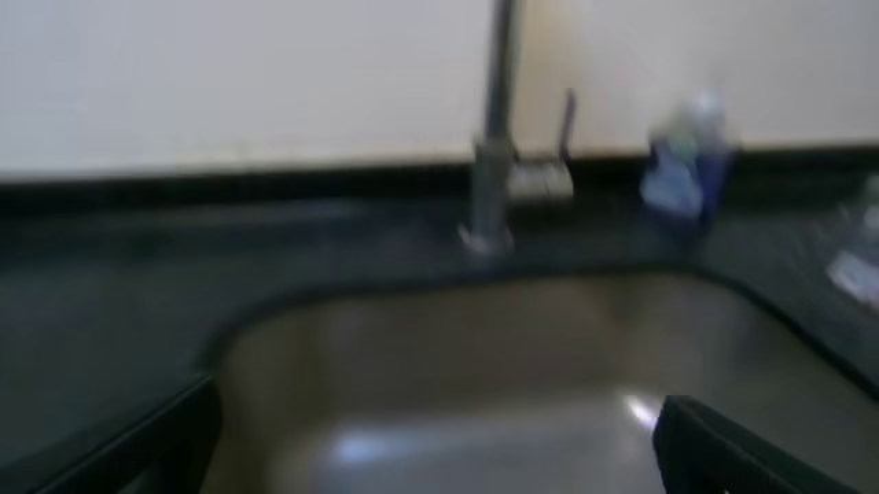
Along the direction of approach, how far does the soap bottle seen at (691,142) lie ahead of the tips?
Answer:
Along where the gripper points, the separation between its tips and the soap bottle seen at (691,142) is 0.362 metres.
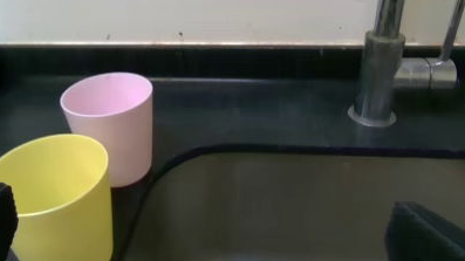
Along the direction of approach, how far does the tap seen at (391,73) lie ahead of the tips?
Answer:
Along where the gripper points, the separation between its tips and the tap seen at (391,73) is 0.272 metres.
